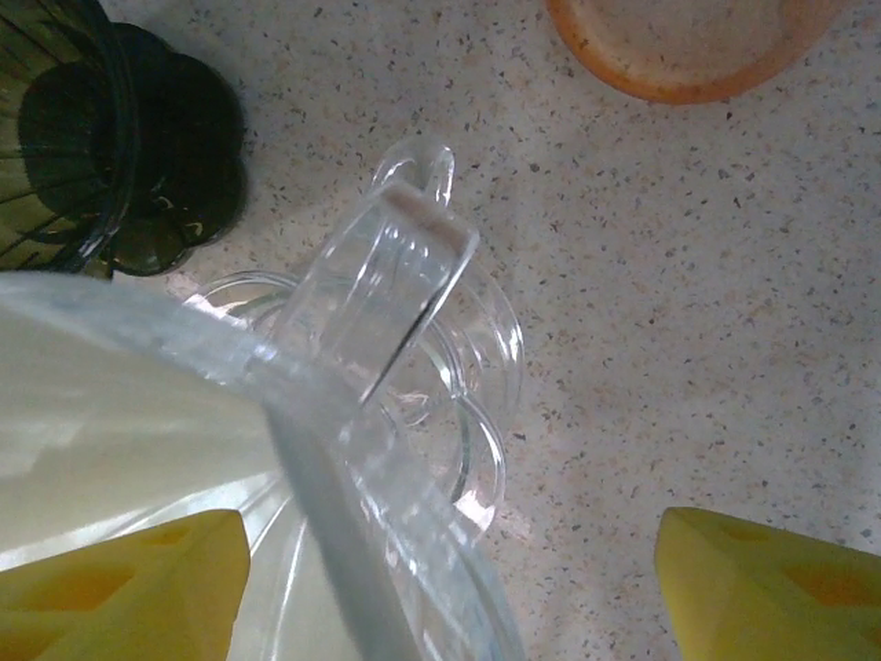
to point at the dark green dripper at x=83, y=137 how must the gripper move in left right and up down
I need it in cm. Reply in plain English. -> 14.6 centimetres left and 4.9 centimetres up to line up with the dark green dripper at x=83, y=137.
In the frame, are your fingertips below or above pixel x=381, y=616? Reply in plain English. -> In the frame, the fingertips are above pixel x=381, y=616.
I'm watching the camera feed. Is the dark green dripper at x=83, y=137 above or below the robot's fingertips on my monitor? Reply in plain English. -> The dark green dripper at x=83, y=137 appears above the robot's fingertips in the shot.
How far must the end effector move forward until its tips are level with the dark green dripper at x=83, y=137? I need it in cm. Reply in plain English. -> 15.9 centimetres from the fingertips.
